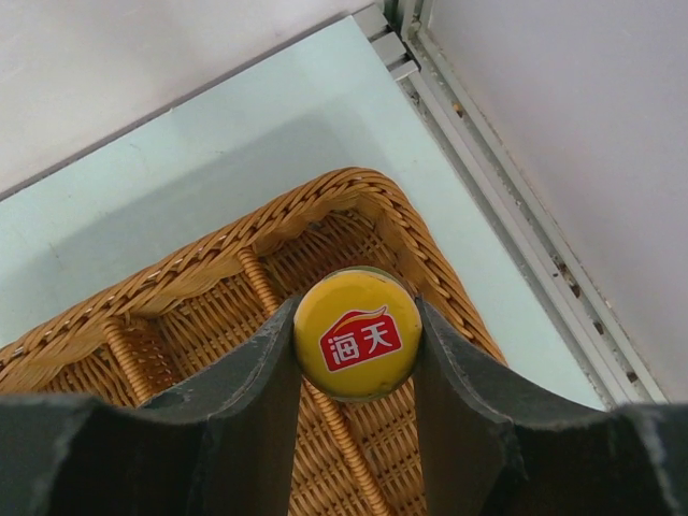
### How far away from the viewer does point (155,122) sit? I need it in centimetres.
35.9 cm

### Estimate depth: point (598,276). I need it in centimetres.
37.6 cm

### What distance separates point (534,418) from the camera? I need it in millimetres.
62 mm

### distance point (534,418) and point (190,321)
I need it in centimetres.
29.8 cm

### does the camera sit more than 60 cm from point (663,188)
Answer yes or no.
no

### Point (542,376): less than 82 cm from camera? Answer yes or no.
yes

